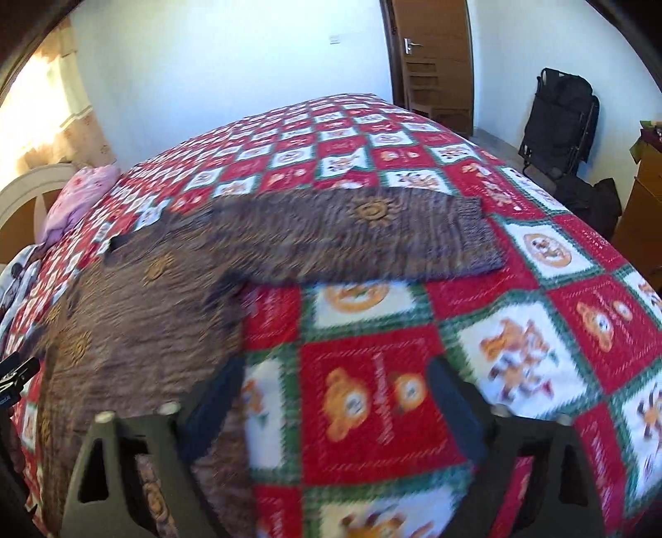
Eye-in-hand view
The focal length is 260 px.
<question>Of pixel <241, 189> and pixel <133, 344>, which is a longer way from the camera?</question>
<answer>Farther: pixel <241, 189></answer>
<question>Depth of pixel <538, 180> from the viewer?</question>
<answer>Estimated at 1.307 m.</answer>
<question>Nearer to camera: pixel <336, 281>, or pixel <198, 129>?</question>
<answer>pixel <336, 281></answer>
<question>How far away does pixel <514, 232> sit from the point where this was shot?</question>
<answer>Maybe 0.197 m.</answer>
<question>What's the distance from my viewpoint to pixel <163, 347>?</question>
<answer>It's 0.185 m away.</answer>
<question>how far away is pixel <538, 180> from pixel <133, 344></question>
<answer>Estimated: 2.222 m.</answer>
